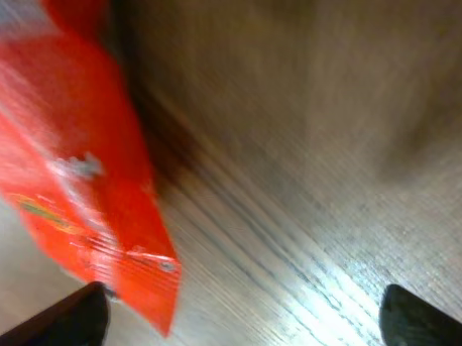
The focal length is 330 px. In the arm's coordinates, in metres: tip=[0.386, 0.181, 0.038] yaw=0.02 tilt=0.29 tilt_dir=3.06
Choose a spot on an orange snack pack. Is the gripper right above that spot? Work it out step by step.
Orange snack pack: at (25, 79)
Where the gripper would land: (273, 226)
Gap right in the image ≈ -0.062 m
Gap up in the image ≈ 0.060 m
Image right, in the arm's axes = (cos(yaw), sin(yaw)) = (cos(0.02), sin(0.02)) = (1.000, 0.020)
Image up, in the arm's axes = (-sin(yaw), cos(yaw)) = (-0.020, 1.000)
Move = gap right × image right + gap up × image up = -0.062 × (1.000, 0.020) + 0.060 × (-0.020, 1.000) = (-0.063, 0.059) m
Target = tip + move = (0.386, 0.181) + (-0.063, 0.059) = (0.323, 0.240) m
Distance to move = √((-0.063)² + 0.059²) = 0.086 m
Lined up (within 0.02 m)? 0.086 ≥ 0.02, so no
